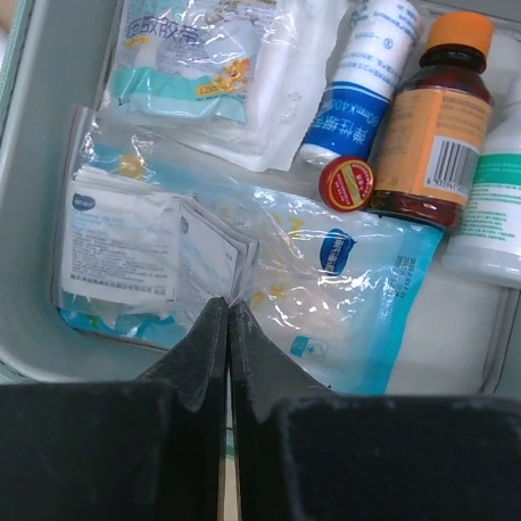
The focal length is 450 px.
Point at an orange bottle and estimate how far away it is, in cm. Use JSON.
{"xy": [443, 106], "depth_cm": 19.4}
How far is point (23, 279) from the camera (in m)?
0.19
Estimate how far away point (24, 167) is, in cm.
17.5
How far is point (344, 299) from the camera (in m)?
0.22
